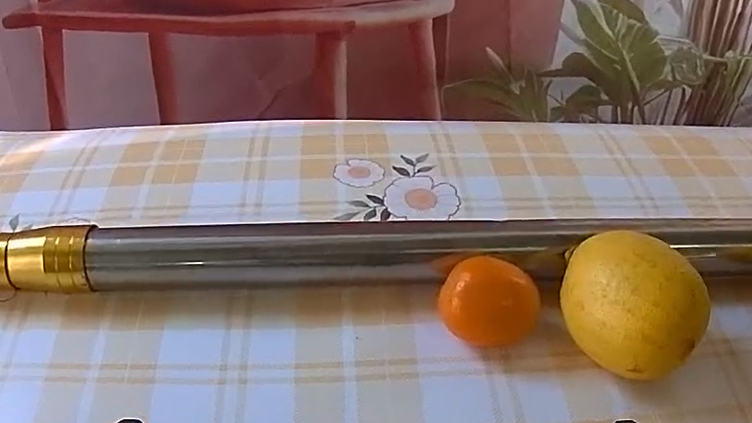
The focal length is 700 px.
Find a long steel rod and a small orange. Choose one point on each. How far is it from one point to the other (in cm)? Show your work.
Long steel rod: at (282, 252), depth ≈ 28.9 cm
Small orange: at (488, 298), depth ≈ 26.6 cm
Gap across the image ≈ 8.4 cm
Depth gap = 28.9 - 26.6 = 2.3 cm
Distance = √(gap across the image² + depth gap²) = √(8.4² + 2.3²) = 8.7 cm
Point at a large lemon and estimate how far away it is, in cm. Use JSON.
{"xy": [632, 302], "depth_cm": 24.1}
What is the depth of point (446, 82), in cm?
70.8
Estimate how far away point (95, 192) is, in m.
0.35
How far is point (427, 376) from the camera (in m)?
0.27
